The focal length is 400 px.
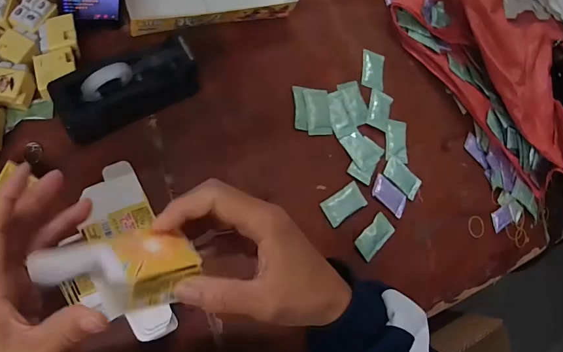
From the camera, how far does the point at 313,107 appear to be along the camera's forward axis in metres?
0.48

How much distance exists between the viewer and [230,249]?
31.0 centimetres

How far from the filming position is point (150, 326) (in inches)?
13.80

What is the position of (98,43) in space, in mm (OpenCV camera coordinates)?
(-208, -165, 426)

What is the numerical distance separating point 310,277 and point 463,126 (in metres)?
0.42

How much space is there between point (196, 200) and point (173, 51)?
0.21 metres

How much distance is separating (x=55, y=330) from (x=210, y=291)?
0.320 feet

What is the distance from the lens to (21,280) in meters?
0.22

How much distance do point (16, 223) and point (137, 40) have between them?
0.29m

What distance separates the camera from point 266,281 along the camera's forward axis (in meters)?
0.25

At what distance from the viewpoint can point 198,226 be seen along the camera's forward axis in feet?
1.00

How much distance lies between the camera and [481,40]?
514mm

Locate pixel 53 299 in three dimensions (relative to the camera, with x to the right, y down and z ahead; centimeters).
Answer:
(-22.5, 11.8, 33.8)

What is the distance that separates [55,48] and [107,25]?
0.270 ft

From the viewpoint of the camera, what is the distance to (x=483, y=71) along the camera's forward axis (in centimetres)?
56.5

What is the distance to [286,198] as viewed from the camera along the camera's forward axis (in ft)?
1.47

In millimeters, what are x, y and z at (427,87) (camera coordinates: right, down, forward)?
(215, -133, 551)

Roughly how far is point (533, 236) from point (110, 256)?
63.9cm
